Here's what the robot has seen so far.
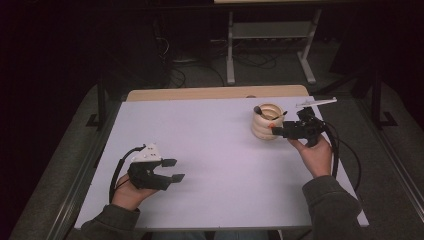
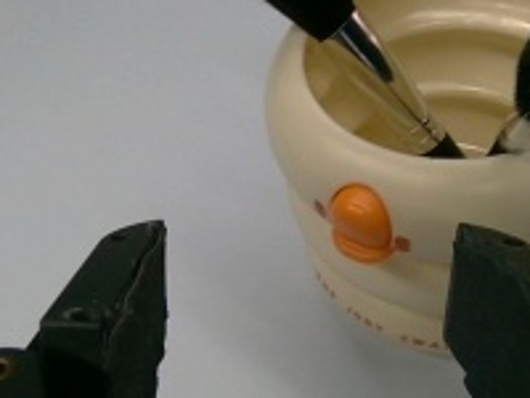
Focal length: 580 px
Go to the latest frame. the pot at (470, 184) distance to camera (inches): 5.0
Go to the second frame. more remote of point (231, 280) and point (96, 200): point (96, 200)
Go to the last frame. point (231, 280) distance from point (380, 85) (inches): 4.1
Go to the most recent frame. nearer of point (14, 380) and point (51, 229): point (14, 380)
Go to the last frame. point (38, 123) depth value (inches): 12.3
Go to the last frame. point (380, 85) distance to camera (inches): 6.5
